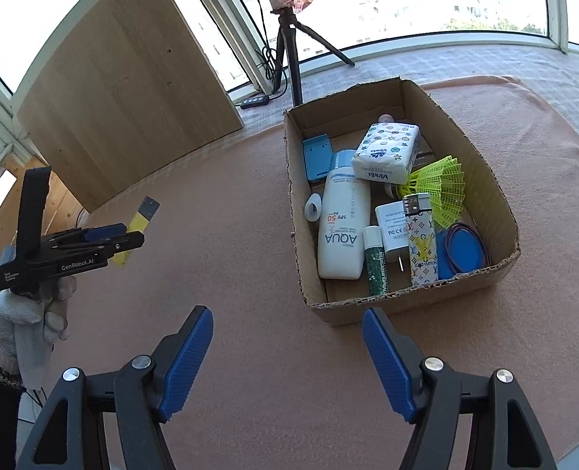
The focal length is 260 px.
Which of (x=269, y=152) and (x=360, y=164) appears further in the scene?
(x=269, y=152)

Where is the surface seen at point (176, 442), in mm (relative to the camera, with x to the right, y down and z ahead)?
(-124, 227, 200)

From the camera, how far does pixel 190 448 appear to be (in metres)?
0.19

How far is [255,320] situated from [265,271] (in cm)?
5.3

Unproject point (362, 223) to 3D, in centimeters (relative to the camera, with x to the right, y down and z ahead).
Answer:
(6.5, -1.0, 22.8)

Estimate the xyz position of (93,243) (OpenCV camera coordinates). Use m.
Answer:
(-0.191, 0.007, 0.203)

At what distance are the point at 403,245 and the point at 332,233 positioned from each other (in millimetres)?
63

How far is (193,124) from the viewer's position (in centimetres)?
46.2

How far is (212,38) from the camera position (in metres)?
0.45

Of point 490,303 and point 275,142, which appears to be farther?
point 275,142

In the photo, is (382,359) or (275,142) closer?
(382,359)

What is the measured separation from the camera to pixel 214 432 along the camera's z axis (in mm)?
197

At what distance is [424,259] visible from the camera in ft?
0.60

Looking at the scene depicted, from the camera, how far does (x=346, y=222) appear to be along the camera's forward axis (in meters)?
0.23

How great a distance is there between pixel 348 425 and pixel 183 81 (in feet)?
1.80

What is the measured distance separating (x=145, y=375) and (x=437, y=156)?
0.32 m

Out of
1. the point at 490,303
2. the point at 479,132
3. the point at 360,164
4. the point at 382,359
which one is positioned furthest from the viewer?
the point at 479,132

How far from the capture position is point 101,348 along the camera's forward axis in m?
0.32

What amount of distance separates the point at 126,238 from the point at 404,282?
281 mm

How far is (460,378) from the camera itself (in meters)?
0.06

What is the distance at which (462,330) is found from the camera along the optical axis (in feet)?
0.56

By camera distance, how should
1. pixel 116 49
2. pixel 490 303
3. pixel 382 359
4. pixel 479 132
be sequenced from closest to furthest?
pixel 382 359 → pixel 490 303 → pixel 479 132 → pixel 116 49
